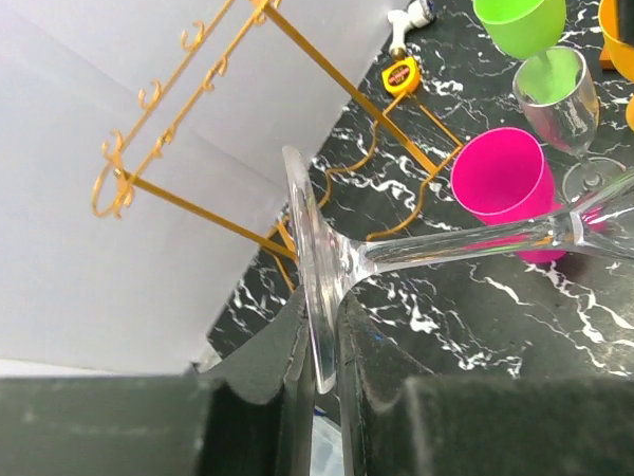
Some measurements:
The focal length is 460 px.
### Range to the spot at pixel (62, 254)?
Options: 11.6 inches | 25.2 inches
25.2 inches

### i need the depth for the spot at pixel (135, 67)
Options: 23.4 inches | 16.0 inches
23.4 inches

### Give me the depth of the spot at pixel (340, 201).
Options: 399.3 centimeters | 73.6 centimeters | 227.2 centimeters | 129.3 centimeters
73.6 centimeters

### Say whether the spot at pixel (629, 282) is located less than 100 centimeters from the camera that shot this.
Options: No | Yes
Yes

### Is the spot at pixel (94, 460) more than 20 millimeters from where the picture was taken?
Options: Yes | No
Yes

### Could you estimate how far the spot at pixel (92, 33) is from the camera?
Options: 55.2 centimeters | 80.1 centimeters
55.2 centimeters

